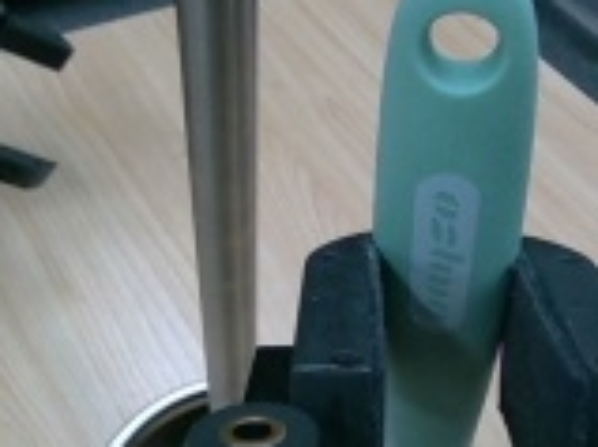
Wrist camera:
Q1. does point <24, 373> sit further than 20 cm away from the lens
A) No B) Yes
A1. B

Q2. If I'm looking through this camera, how far away is the spatula at pixel <449, 178>?
A) 9.1 cm B) 19.0 cm
A2. A

Q3. Work out whether point <408, 403> or point <517, 170> is the more distant one.
A) point <408, 403> B) point <517, 170>
A3. A

Q4. I wonder if point <178, 437> is further away from the camera than point <152, 238>.
A) No B) Yes
A4. A

Q5. how far away is point <156, 144> from the camera in this shot
A) 57.4 cm B) 80.7 cm
A5. A

Q6. Check whether the distance from the camera to point <235, 73> exceeds 10 cm.
A) No B) Yes
A6. B

Q7. The spatula at pixel <449, 178> and point <24, 373>: distance?
A) 13.9 cm B) 23.4 cm C) 39.6 cm D) 67.0 cm
A7. C

